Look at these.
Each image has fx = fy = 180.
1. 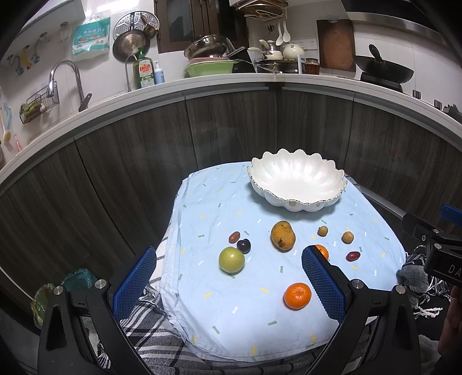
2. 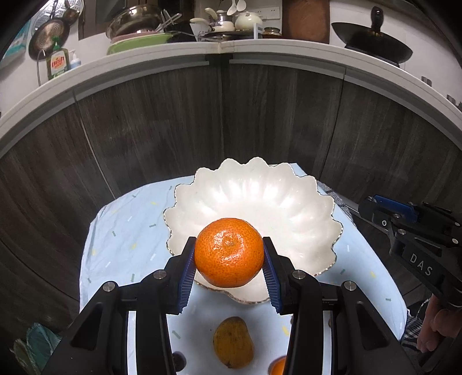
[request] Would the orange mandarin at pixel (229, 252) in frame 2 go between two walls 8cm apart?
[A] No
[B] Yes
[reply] B
